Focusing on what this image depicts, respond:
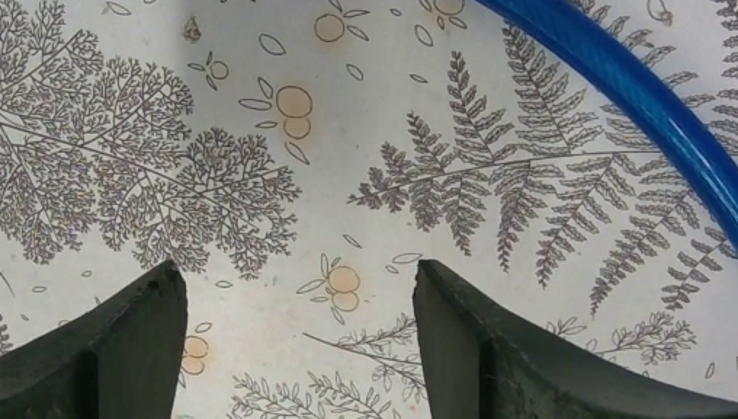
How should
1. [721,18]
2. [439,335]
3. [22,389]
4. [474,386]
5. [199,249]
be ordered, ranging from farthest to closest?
1. [199,249]
2. [721,18]
3. [439,335]
4. [474,386]
5. [22,389]

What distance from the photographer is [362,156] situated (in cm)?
19.2

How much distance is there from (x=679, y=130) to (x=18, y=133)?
7.87 inches

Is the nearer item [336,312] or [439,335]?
[439,335]

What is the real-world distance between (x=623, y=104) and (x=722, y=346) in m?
0.086

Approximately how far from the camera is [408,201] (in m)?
0.196

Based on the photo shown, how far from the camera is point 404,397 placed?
0.725 ft

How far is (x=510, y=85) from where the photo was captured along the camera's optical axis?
0.182 m

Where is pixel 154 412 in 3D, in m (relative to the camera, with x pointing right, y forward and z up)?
(-0.041, 0.116, -0.039)

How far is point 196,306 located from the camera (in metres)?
0.214

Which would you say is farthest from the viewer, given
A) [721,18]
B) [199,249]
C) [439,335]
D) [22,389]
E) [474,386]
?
[199,249]

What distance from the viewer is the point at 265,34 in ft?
0.594

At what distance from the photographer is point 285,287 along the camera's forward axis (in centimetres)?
20.9

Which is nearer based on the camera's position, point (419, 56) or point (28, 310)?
point (419, 56)

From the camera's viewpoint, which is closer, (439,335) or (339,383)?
(439,335)

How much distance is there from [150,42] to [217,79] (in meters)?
0.023

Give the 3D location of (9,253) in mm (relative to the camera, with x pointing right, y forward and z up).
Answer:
(-129, 213, -16)

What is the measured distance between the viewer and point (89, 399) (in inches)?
3.14

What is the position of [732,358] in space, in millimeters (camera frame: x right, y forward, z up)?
(112, 206, -46)

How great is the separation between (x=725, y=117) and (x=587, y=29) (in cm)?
4.7

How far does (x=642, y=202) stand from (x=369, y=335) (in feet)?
0.306

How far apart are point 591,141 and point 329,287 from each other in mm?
91

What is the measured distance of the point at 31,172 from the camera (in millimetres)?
201
